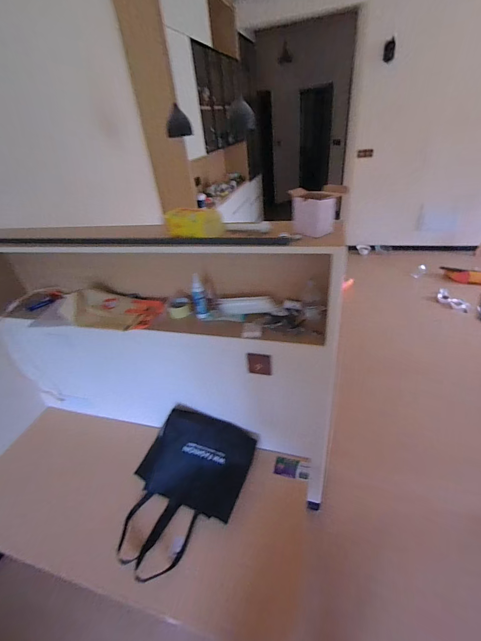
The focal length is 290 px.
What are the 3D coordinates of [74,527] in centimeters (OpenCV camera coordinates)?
(-69.8, 87.3, 123.2)

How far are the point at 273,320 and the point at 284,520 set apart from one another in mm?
745

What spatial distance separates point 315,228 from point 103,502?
57.38 inches

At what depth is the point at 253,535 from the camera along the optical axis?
1055 millimetres

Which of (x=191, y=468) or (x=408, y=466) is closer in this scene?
(x=191, y=468)

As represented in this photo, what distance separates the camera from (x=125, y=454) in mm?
1424

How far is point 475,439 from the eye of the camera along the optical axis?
62.98 inches

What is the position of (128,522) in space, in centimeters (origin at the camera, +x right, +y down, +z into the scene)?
(-40.8, 73.6, 106.6)

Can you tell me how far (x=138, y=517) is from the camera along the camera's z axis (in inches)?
42.70

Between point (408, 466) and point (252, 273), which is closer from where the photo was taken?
point (252, 273)

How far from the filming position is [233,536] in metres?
1.05

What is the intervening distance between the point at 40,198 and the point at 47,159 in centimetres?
16.1

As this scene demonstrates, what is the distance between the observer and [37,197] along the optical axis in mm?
1265

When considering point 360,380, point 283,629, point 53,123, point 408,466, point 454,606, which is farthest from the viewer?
point 360,380

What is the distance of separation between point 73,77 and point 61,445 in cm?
162.2

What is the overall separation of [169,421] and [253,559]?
575 mm

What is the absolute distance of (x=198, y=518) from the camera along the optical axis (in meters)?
1.07

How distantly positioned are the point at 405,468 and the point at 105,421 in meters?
1.74

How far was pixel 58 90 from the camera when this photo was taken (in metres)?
1.23

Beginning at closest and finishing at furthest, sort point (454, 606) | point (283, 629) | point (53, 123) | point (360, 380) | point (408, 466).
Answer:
point (283, 629) < point (53, 123) < point (454, 606) < point (408, 466) < point (360, 380)

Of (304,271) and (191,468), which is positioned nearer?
(304,271)

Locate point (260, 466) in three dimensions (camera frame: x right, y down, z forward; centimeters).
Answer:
(8.0, 59.7, 119.4)

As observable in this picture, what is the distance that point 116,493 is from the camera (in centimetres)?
135.1
